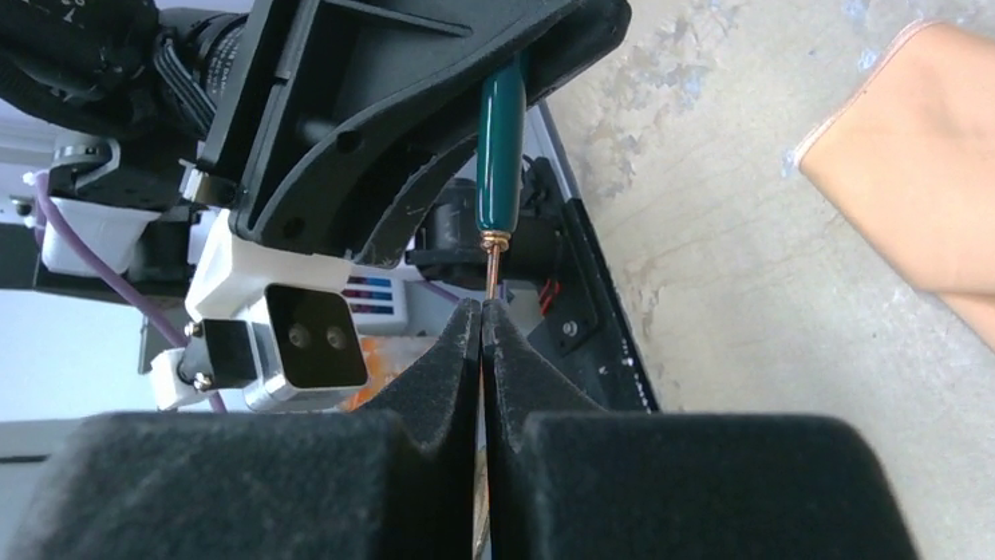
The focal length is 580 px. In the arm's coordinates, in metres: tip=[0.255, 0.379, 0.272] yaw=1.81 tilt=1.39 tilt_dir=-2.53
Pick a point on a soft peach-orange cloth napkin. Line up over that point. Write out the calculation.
Soft peach-orange cloth napkin: pixel (924, 157)
Spot straight below the gripper: (989, 344)
Offset right in the picture ≈ 0.001 m
Offset up in the picture ≈ 0.086 m
Picture right, in the arm's axes = (cos(yaw), sin(yaw)) = (cos(1.81), sin(1.81)) = (-0.237, 0.972)
Picture up, in the arm's axes = (-sin(yaw), cos(yaw)) = (-0.972, -0.237)
Move = offset right × picture right + offset up × picture up = 0.001 × (-0.237, 0.972) + 0.086 × (-0.972, -0.237) = (-0.084, -0.019) m
New position = tip + move = (0.255, 0.379) + (-0.084, -0.019) = (0.171, 0.360) m
Distance to move = √((-0.084)² + (-0.019)²) = 0.086 m
Already lined up (within 0.02 m)? 0.086 ≥ 0.02, so no
